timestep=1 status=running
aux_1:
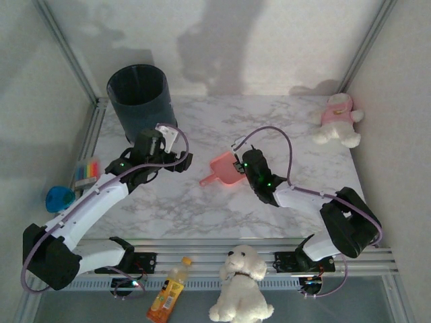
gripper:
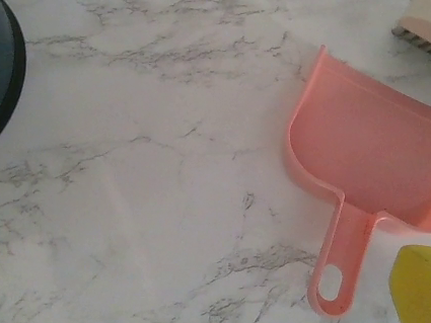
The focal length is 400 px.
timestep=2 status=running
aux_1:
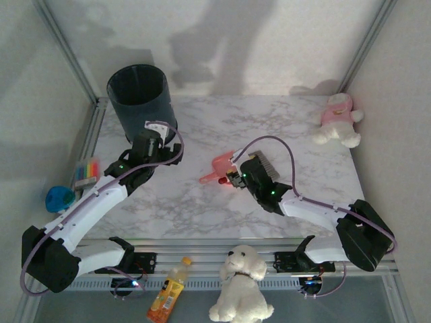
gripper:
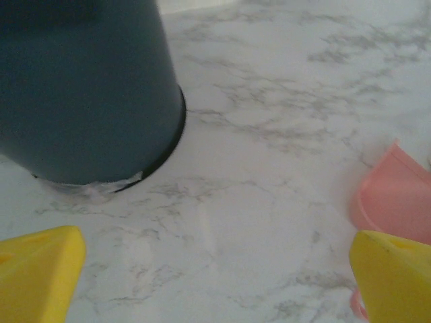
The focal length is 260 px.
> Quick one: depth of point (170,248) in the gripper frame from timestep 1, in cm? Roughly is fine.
29 centimeters
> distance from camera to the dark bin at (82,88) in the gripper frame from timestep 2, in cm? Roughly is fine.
18 centimeters
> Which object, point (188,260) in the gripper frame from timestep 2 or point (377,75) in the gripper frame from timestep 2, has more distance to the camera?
Point (377,75) in the gripper frame from timestep 2
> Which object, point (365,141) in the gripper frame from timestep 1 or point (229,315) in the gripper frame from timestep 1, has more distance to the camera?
Point (365,141) in the gripper frame from timestep 1
